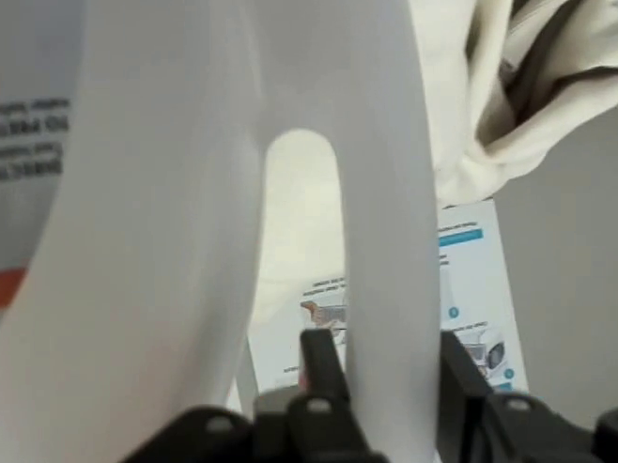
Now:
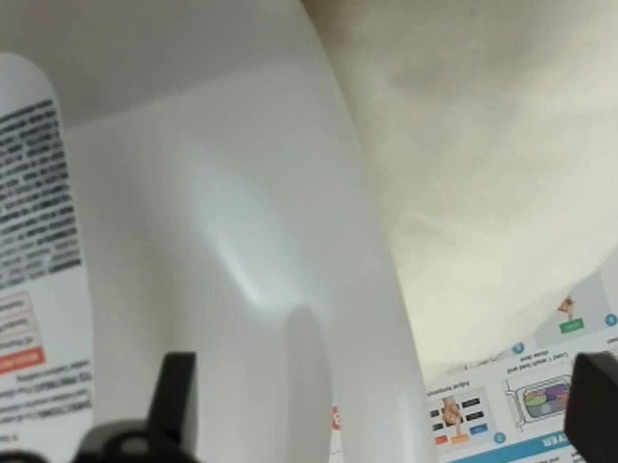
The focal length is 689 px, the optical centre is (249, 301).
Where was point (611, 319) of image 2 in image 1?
[454, 312]
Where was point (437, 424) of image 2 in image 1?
hidden
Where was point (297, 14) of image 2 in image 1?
out of view
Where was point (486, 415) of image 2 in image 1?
hidden
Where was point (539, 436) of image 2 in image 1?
hidden
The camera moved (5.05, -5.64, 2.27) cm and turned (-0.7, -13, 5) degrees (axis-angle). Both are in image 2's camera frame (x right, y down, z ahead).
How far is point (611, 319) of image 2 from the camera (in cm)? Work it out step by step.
Same point in image 1: (454, 312)
Lens distortion: small
With the camera's turn undone = (454, 312) rotated by (0.7, 13, -5) degrees = (640, 277)
Disparity in y = 277 - 319 = -42 px
Pixels from centre = 277 - 301 = -24 px
Depth = (focal length · move down - pixels from centre · move ahead) / disparity = (689 · (-5.64) - (-24) · 2.27) / (-42) = (-3885.96 - (-54.48)) / (-42) = -3831.48 / (-42) = 91.2 cm
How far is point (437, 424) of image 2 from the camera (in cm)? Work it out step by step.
Same point in image 1: hidden, so can't triangulate
Estimated depth ≈ 95.5 cm
